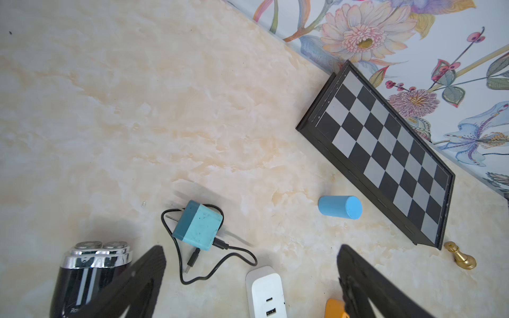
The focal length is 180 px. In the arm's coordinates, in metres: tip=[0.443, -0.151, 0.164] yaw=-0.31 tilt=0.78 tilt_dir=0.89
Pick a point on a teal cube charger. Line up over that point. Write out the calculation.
Teal cube charger: pixel (198, 228)
Where the gripper would land: (217, 227)
Error right in the picture ≈ -0.021 m
Error up in the picture ≈ 0.001 m
Picture right, in the arm's axes = (cos(yaw), sin(yaw)) = (cos(-0.31), sin(-0.31)) = (0.952, -0.305)
Picture up, in the arm's axes = (-sin(yaw), cos(yaw)) = (0.305, 0.952)
Move = error right · picture right + error up · picture up = -0.021 · (0.952, -0.305) + 0.001 · (0.305, 0.952) = (-0.020, 0.007) m
Goal = tip + move = (0.443, -0.151) + (-0.020, 0.007) = (0.423, -0.144) m
Distance to move = √((-0.020)² + 0.007²) = 0.021 m
Lined up to begin with (within 0.02 m)? 0.021 ≥ 0.02, so no
